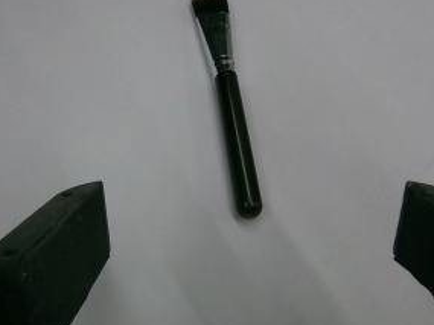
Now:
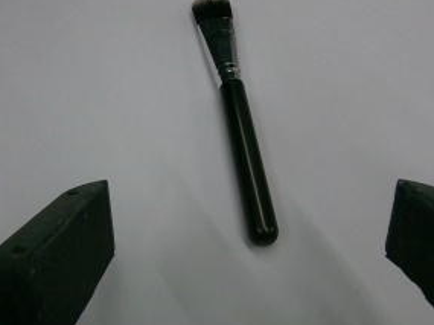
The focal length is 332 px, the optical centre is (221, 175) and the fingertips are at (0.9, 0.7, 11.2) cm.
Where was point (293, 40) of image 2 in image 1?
[283, 37]
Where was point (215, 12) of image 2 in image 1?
[213, 7]
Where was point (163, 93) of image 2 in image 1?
[163, 80]
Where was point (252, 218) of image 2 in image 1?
[240, 196]
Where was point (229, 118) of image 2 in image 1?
[223, 107]
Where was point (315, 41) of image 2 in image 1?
[303, 40]
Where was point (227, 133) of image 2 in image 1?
[221, 120]
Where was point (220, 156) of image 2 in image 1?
[213, 140]
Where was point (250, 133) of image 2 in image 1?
[242, 122]
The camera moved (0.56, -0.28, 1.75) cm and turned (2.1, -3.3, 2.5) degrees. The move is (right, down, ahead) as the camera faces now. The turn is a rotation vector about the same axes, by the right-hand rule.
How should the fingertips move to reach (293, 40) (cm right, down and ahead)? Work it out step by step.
Same point in image 1: (283, 37)
Lens distortion: small
Corrected for the turn = (283, 37) rotated by (-2.1, 3.3, -2.5) degrees = (296, 47)
Shift in y = 47 − 40 = 7 px, too small to triangulate
Depth ≈ 18.1 cm
Right of the camera = (x − centre x) × depth / focal length = (293 − 221) × 18.1 / 332 = 3.9 cm
Down from the camera = (y − centre y) × depth / focal length = (40 − 175) × 18.1 / 332 = -7.4 cm
Offset = (right, down, depth) − fingertips = (3.9, -7.4, 18.1) − (0.9, 0.7, 11.2) = (3.0, -8.1, 6.9) cm
Would the fingertips close on that exact spot? no
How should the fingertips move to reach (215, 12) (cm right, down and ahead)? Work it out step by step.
Same point in image 1: (213, 7)
Lens distortion: small
Corrected for the turn = (213, 7) rotated by (-2.1, 3.3, -2.5) degrees = (225, 22)
Shift in x = 225 − 215 = 10 px
Pixels from centre = 225 − 221 = 4 px
Depth = (focal length × move right − pixels from centre × move ahead) / shift = (332 × 0.56 − 4 × 1.75) / 10 = (185.92 − 7) / 10 = 178.92 / 10 = 17.9 cm
Right of the camera = (x − centre x) × depth / focal length = (215 − 221) × 17.9 / 332 = -0.3 cm
Down from the camera = (y − centre y) × depth / focal length = (12 − 175) × 17.9 / 332 = -8.8 cm
Offset = (right, down, depth) − fingertips = (-0.3, -8.8, 17.9) − (0.9, 0.7, 11.2) = (-1.2, -9.5, 6.7) cm
Would the fingertips close on that exact spot? no
